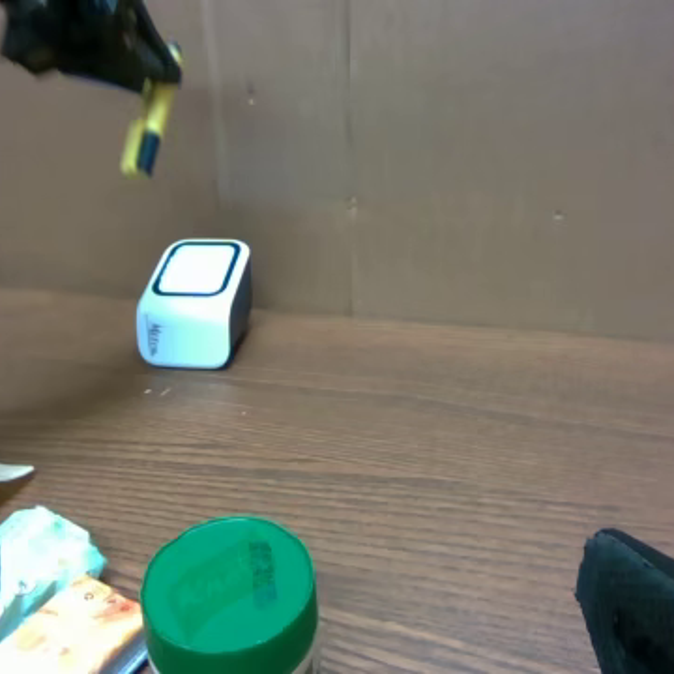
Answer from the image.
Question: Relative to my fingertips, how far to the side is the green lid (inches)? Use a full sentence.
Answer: Lining my fingers up with the green lid takes a sideways move of 0.9 inches to the left.

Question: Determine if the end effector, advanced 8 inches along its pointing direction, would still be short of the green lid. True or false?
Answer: false

